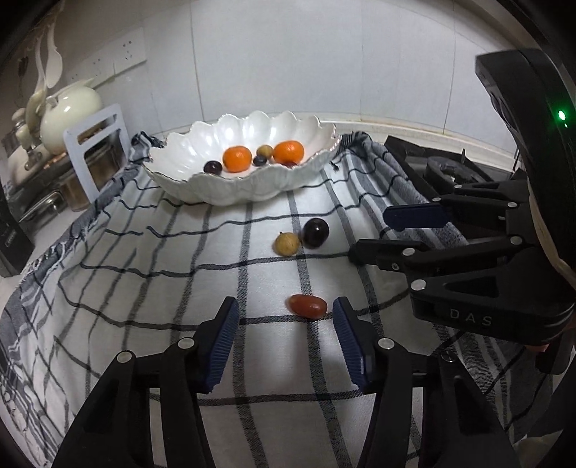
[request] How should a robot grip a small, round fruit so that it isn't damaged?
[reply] It should close its fingers gently around the sides and stop squeezing once the fruit is held securely.
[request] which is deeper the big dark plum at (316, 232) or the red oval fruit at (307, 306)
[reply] the big dark plum
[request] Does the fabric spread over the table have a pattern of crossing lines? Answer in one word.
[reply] Yes
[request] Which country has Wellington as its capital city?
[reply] Wellington is the capital of New Zealand.
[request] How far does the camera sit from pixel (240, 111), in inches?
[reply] ~15.6 in
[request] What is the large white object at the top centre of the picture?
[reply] It is a bowl with a wavy rim.
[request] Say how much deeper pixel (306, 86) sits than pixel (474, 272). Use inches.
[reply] ~11.7 in
